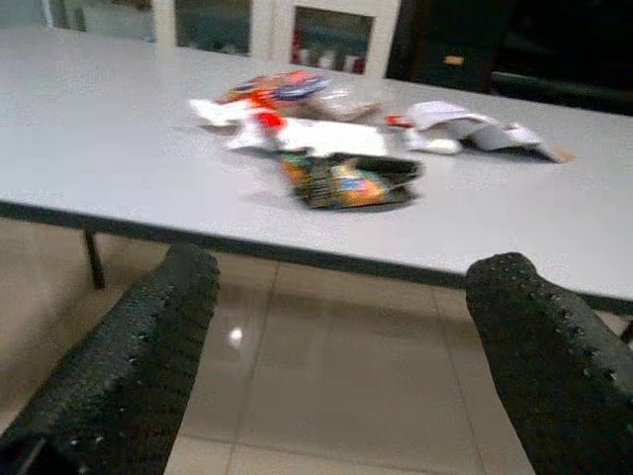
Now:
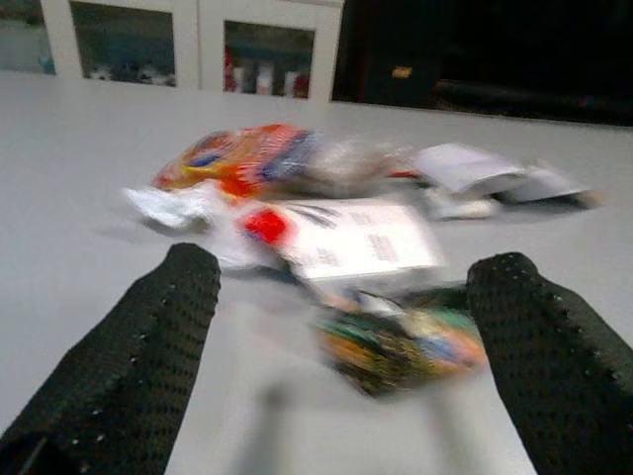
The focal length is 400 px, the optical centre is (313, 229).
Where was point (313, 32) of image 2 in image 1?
[371, 18]
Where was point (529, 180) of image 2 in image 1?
[491, 128]
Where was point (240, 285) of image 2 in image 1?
[251, 156]
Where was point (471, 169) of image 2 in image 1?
[438, 113]
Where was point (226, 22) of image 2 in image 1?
[296, 8]
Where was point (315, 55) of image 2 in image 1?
[371, 40]
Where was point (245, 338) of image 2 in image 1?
[245, 174]
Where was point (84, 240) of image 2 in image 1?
[166, 128]
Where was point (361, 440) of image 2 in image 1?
[290, 212]
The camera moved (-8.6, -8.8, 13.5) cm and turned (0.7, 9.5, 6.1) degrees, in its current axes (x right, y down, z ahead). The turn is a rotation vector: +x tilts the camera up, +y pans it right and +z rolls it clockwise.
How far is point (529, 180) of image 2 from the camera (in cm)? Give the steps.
In image 1: (491, 128)
Lens distortion: small
Corrected for the turn = (491, 128) rotated by (-0.7, -9.5, -6.1) degrees = (406, 125)
Shift in x = 406 - 529 = -123 px
Pixels from centre = 406 - 313 = 93 px
Depth = (focal length * move right - pixels from centre * move ahead) / shift = (400 * (-8.6) - 93 * 13.5) / (-123) = (-3440 - 1255.5) / (-123) = -4695.5 / (-123) = 38.2 cm
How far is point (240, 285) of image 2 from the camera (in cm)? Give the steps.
In image 1: (251, 156)
Lens distortion: small
Corrected for the turn = (251, 156) rotated by (-0.7, -9.5, -6.1) degrees = (173, 169)
Shift in y = 169 - 285 = -116 px
Pixels from centre = 169 - 229 = -60 px
Depth = (focal length * move down - pixels from centre * move ahead) / shift = (400 * (-8.8) - (-60) * 13.5) / (-116) = (-3520 - (-810)) / (-116) = -2710 / (-116) = 23.4 cm
